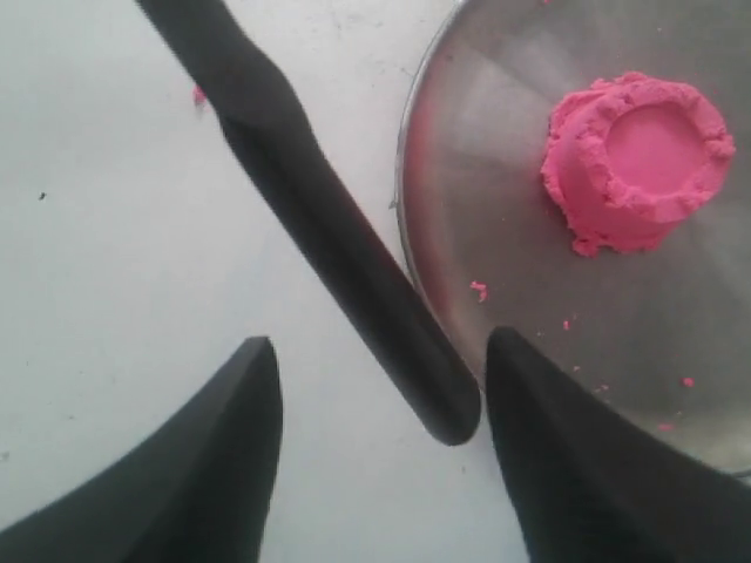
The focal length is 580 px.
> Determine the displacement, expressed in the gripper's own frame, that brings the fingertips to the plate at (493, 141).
Right 5.8 centimeters, up 2.7 centimeters and forward 16.6 centimeters.
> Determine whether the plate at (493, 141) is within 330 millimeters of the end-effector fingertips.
Yes.
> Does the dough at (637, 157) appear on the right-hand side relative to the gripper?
Yes.
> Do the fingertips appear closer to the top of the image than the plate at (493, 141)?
No.
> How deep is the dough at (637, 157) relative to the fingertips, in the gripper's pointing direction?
Approximately 13.7 centimeters.
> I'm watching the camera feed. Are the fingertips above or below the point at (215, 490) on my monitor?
Above.
